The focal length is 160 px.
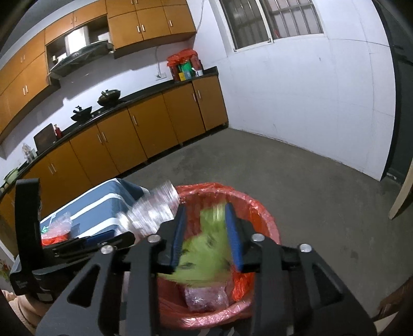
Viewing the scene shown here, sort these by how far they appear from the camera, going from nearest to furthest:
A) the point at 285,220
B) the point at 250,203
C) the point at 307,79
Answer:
the point at 250,203 → the point at 285,220 → the point at 307,79

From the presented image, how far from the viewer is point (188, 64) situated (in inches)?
72.14

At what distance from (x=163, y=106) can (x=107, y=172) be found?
0.98 m

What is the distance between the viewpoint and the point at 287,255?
62 mm

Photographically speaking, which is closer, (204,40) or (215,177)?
(215,177)

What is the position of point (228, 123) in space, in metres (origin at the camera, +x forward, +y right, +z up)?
(2.104, 0.306, 0.607)

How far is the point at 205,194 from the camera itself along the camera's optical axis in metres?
0.33

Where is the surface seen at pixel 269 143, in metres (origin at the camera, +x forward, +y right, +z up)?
(1.481, 0.624, 0.241)

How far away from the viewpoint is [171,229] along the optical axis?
0.09 metres

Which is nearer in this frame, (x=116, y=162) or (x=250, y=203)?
(x=250, y=203)

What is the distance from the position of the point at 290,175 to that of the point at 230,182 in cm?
44.0

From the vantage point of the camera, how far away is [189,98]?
5.661 feet

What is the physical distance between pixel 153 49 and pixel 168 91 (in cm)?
92.7

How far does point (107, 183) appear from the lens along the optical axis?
19.77 inches

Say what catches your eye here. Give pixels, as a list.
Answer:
- blurred green wrapper (204, 251)

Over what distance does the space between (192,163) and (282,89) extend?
1.09 m

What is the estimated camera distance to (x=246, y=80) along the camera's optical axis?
1.43 metres

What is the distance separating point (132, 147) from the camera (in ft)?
5.27
